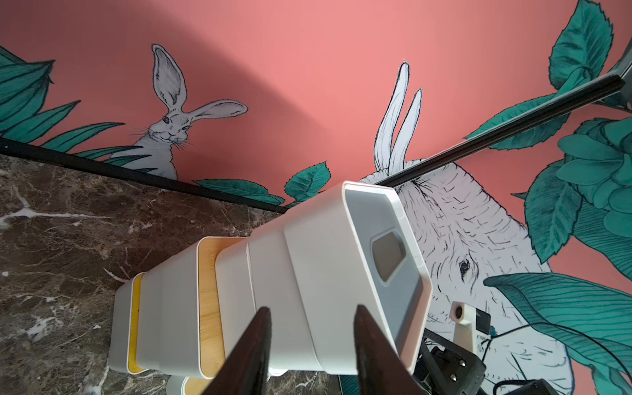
What is the distance between the camera and point (x=514, y=232)? Reply in plain English.
Point (x=514, y=232) appears at a camera distance of 59.5 centimeters.
If I'm looking through this camera, how far away is point (x=448, y=298)? Reply in plain English.
Looking through the camera, point (x=448, y=298) is about 65.5 centimeters away.
Guess how far point (x=230, y=113) is from the lens. Reply in plain English.
Point (x=230, y=113) lies at roughly 43.9 centimeters from the camera.
I want to know how far point (x=341, y=312) is from the camera. Reply in plain English.
The range from the camera to point (x=341, y=312) is 15.3 centimeters.
How far back from the lens is point (x=136, y=205)? Reply in plain English.
Point (x=136, y=205) is at a depth of 46.3 centimeters.
Is point (x=147, y=134) out past 80 centimeters from the camera? (Y/N)
N
